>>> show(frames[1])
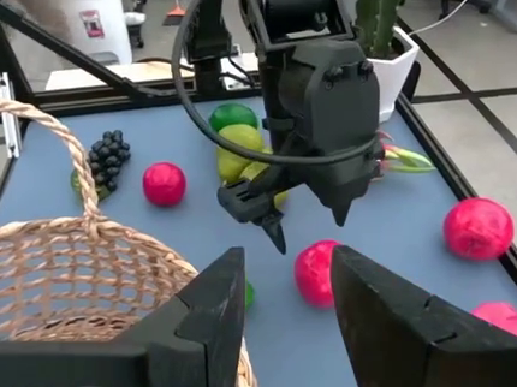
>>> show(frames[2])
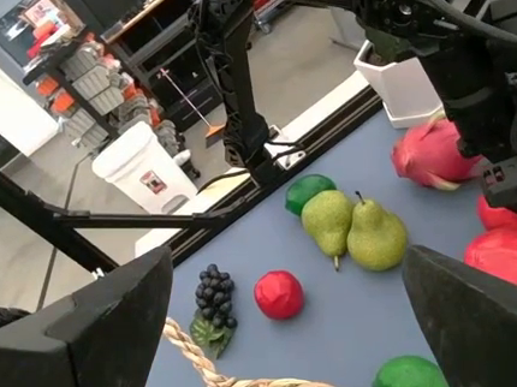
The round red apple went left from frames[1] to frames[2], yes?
no
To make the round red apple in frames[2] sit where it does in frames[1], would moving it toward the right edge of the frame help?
no
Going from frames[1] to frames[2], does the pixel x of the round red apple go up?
yes
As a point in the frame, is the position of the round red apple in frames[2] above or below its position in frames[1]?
below
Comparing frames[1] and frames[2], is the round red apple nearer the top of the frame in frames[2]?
no
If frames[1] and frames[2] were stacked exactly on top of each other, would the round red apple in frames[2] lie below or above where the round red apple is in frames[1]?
below
